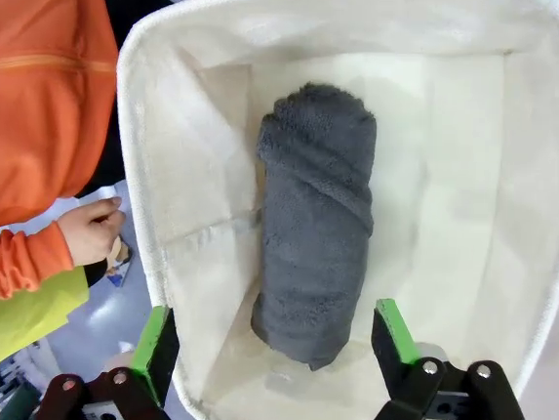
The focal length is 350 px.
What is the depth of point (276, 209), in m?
0.226
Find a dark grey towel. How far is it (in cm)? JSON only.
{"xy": [314, 223], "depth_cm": 21.1}
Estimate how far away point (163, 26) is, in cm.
15.2
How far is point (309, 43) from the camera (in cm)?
20.5
